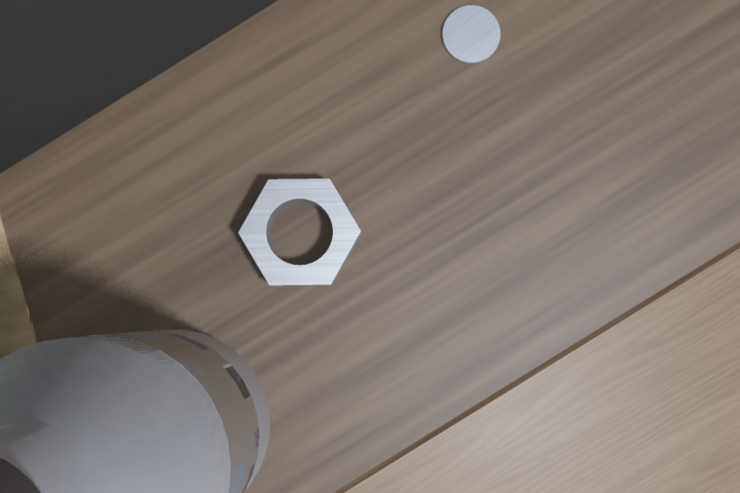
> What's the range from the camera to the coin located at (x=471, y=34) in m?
0.412 metres
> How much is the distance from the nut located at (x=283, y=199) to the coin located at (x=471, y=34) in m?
0.080 metres
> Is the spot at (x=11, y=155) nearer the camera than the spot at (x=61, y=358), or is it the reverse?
the spot at (x=61, y=358)
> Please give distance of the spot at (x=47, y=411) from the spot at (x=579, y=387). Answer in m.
0.806 metres
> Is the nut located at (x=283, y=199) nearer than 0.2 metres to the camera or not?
no
